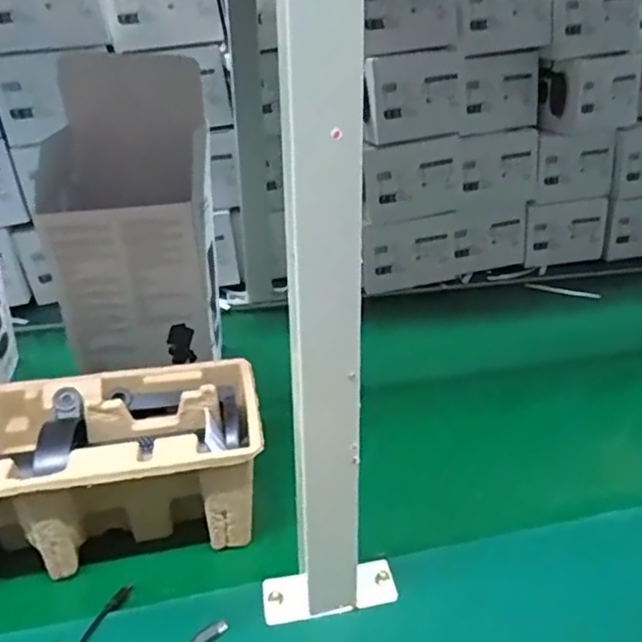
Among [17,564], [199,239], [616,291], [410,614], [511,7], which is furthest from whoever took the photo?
[616,291]

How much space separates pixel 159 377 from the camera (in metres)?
0.602

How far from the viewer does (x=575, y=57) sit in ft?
2.998

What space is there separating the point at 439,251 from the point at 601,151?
1.085ft

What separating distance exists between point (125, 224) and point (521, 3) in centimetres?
66.7

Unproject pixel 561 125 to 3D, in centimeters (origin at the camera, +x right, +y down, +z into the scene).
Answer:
(39.4, -32.1, 97.2)

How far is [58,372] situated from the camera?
0.881 m

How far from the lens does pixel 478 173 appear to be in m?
0.955

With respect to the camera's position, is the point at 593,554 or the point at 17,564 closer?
the point at 593,554

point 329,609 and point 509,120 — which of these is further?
point 509,120

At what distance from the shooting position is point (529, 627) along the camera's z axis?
0.462 meters

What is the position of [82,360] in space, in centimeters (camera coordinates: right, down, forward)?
(-25.7, 4.1, 70.1)

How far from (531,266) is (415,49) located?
1.386 feet

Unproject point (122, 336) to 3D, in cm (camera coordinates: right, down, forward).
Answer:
(-21.8, 1.6, 71.1)

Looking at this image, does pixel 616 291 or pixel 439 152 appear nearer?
pixel 439 152

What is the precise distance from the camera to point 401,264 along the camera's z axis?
96.5 cm

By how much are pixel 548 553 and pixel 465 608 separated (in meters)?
0.093

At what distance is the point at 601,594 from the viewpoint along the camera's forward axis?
48.5 centimetres

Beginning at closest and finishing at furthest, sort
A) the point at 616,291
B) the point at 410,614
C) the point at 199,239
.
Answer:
the point at 410,614 < the point at 199,239 < the point at 616,291

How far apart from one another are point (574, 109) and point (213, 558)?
2.736ft

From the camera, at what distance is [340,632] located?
462 millimetres

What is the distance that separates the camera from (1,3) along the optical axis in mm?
803

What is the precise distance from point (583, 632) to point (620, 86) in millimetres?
857
